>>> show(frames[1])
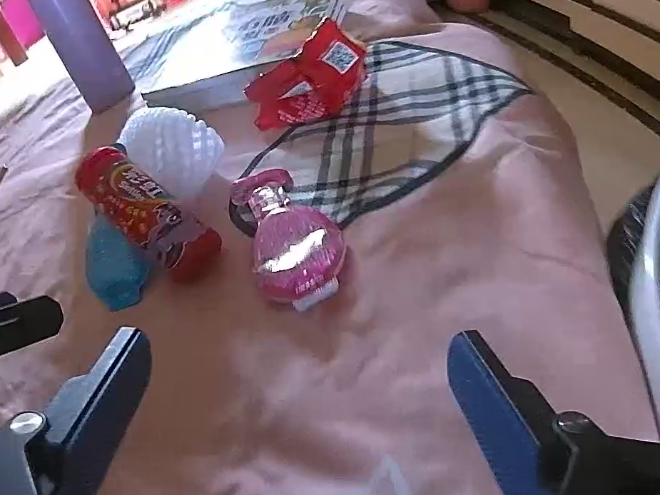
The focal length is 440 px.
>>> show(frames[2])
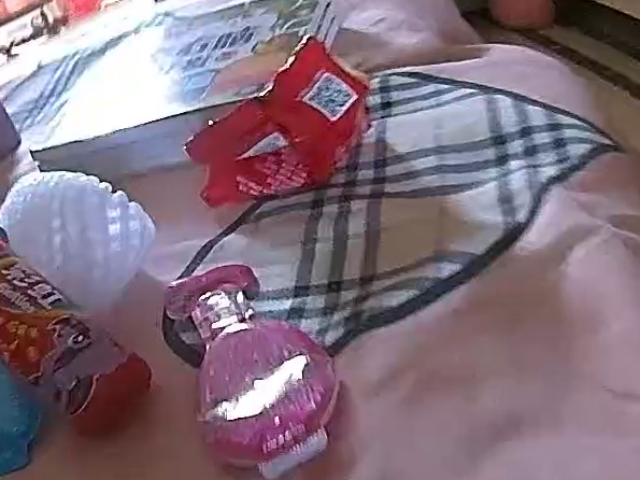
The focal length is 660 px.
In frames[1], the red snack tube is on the left.
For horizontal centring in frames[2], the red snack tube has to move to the right.
